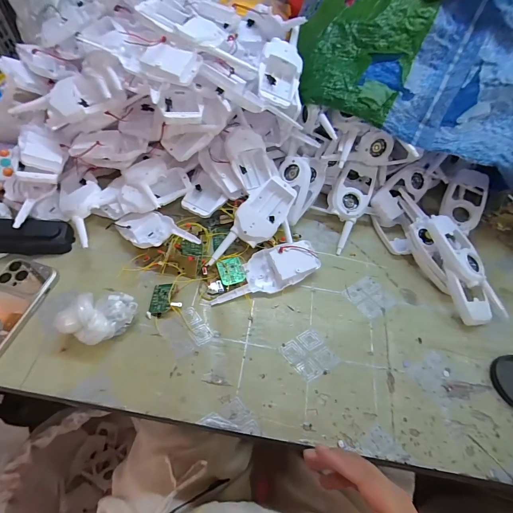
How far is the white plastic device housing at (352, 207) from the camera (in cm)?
48.4
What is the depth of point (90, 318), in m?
0.340
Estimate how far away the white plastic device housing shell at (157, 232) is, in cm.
43.4
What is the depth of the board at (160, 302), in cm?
40.7
